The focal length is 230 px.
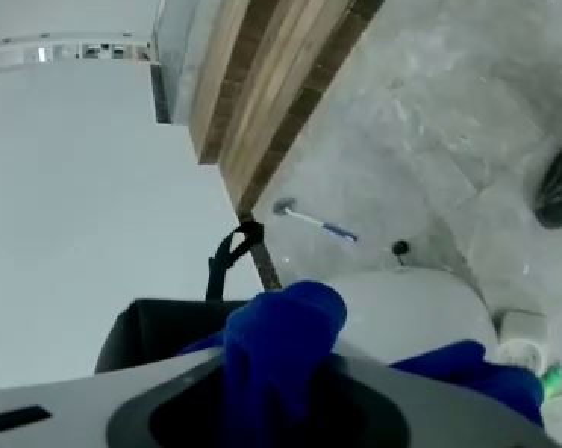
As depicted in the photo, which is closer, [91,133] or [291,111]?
[291,111]

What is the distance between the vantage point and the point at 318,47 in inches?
21.87

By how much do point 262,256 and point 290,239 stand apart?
0.767 ft

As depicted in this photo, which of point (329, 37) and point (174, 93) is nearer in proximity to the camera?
point (329, 37)

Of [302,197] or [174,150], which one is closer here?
[302,197]

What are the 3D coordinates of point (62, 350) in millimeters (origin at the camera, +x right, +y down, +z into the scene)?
(-699, 406, 485)

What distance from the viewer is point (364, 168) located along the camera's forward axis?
640mm

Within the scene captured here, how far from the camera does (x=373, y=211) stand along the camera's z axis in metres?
0.636

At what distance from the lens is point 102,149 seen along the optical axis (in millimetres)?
953

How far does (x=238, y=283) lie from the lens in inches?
39.45

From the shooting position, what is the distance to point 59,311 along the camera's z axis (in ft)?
1.783

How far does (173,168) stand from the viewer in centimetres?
110.1

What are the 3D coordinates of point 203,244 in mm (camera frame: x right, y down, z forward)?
(-341, 89, 970)

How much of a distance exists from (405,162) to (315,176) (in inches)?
12.63

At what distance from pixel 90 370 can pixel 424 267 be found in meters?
1.030

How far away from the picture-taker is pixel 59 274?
602mm

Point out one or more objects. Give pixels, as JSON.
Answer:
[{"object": "blue cloth", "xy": [271, 356]}, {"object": "backpack", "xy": [149, 329]}]

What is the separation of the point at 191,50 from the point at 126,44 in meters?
1.911
